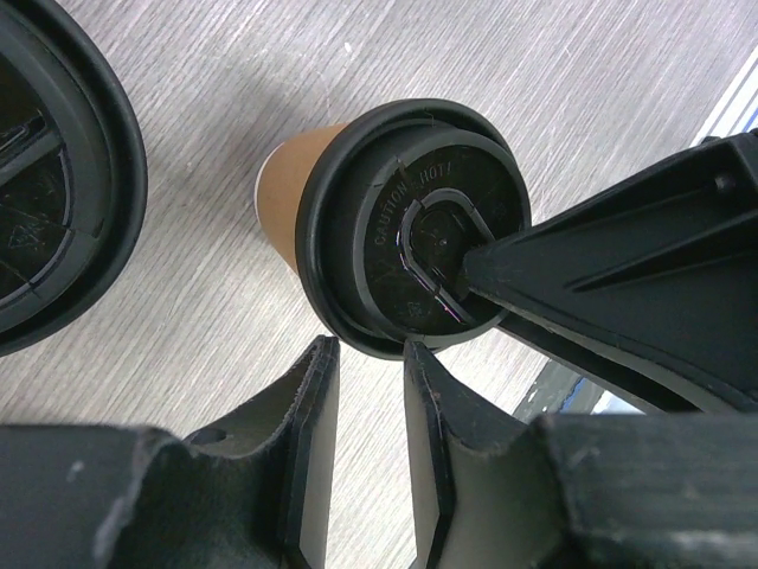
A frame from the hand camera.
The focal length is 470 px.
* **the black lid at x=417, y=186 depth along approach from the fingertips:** 3 centimetres.
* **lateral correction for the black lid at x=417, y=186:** Right.
